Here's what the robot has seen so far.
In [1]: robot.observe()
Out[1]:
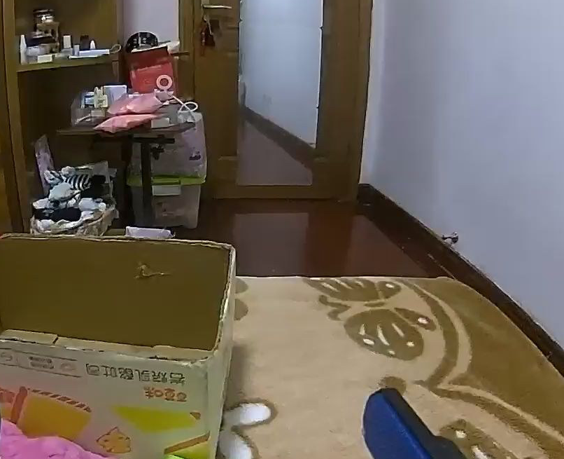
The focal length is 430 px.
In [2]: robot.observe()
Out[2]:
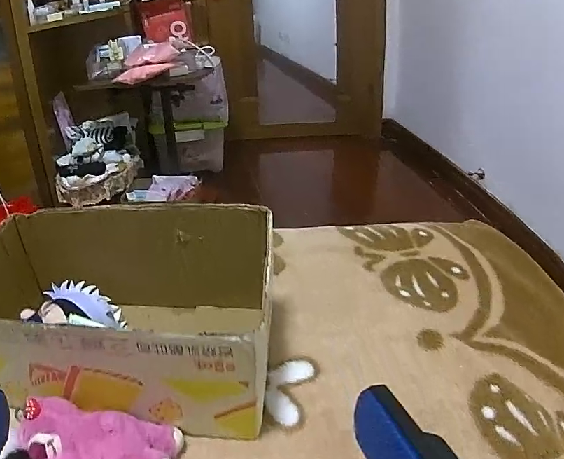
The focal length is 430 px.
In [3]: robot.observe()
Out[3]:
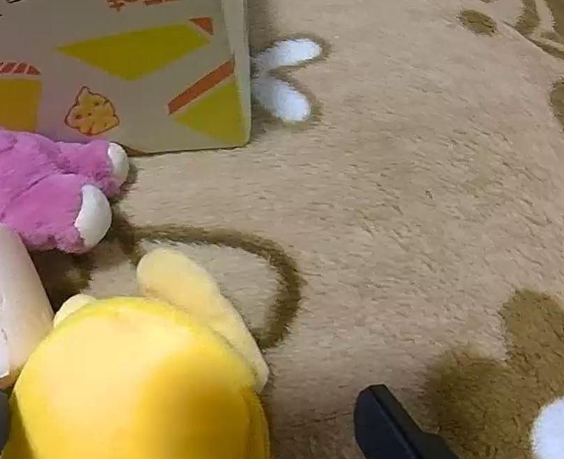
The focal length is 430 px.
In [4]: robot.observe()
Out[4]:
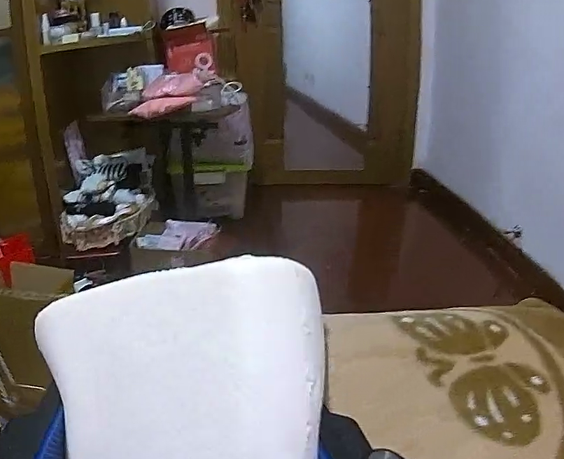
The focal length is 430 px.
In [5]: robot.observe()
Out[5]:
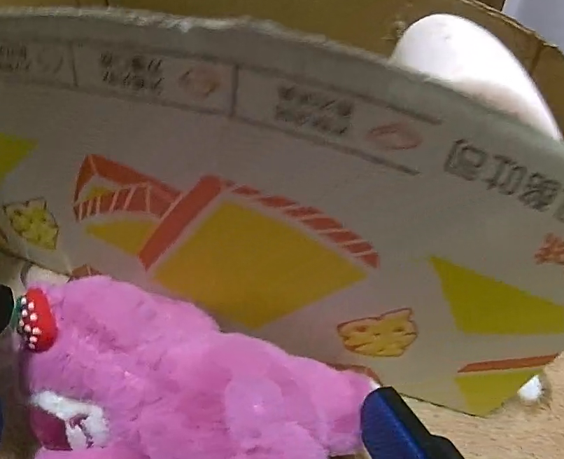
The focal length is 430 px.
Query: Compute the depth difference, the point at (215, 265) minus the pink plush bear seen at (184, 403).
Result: 0.04 meters
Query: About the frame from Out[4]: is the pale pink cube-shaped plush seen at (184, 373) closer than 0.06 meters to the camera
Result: nope
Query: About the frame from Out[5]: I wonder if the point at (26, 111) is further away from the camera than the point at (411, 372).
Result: nope
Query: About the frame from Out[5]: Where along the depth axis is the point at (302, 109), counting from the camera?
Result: 0.09 meters
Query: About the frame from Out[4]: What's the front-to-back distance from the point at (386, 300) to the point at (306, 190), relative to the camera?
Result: 0.74 meters
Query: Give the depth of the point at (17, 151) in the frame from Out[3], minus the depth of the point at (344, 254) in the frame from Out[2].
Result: -0.35 meters
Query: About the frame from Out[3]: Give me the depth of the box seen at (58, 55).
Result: 0.13 meters
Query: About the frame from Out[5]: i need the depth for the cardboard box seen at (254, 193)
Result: 0.10 meters
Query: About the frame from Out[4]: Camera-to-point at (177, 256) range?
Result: 1.17 meters
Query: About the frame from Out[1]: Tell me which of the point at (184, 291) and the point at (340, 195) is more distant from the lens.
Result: the point at (340, 195)
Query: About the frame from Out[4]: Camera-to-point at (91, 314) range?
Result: 0.09 meters
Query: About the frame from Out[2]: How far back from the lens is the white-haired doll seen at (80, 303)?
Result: 0.32 meters
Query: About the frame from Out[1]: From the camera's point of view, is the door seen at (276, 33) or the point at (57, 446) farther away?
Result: the door seen at (276, 33)
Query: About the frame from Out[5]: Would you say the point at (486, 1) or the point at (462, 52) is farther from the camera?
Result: the point at (486, 1)
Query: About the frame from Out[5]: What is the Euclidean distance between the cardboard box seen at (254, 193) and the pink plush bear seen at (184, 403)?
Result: 0.05 meters
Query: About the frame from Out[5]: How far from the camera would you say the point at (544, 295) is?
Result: 0.10 meters
